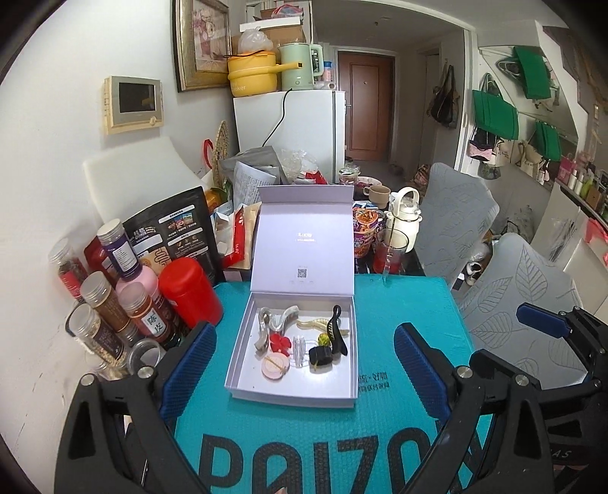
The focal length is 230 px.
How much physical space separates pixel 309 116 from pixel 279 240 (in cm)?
71.3

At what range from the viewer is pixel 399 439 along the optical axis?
0.285m

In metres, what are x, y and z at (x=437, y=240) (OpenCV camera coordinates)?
(0.532, -0.064, 0.807)

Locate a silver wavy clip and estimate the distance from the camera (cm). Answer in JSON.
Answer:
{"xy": [278, 327], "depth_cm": 45.4}

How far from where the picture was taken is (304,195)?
0.540 metres

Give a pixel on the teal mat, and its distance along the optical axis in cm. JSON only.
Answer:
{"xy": [399, 304], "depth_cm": 51.1}

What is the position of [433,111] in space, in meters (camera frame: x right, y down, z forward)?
(1.231, -1.375, 1.624)

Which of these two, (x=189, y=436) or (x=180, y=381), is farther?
(x=189, y=436)

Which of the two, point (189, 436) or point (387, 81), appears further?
point (387, 81)

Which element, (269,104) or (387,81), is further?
(387,81)

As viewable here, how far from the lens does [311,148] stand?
3.326 ft

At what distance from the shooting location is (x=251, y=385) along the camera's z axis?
1.268 ft

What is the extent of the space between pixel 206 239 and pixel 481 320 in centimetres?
73.6

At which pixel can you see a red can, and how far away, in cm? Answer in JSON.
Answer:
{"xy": [190, 291], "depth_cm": 41.4}

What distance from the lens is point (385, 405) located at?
0.342 meters

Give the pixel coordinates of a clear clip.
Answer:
(298,348)

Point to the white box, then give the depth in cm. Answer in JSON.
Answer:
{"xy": [243, 342], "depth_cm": 43.8}

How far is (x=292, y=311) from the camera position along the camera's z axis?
19.02 inches

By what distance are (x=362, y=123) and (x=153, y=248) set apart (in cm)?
390.9

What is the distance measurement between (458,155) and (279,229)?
182.3 cm

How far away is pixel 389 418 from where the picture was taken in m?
0.321

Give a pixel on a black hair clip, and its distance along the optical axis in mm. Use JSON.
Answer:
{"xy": [336, 331], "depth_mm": 438}

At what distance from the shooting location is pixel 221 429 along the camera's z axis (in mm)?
314
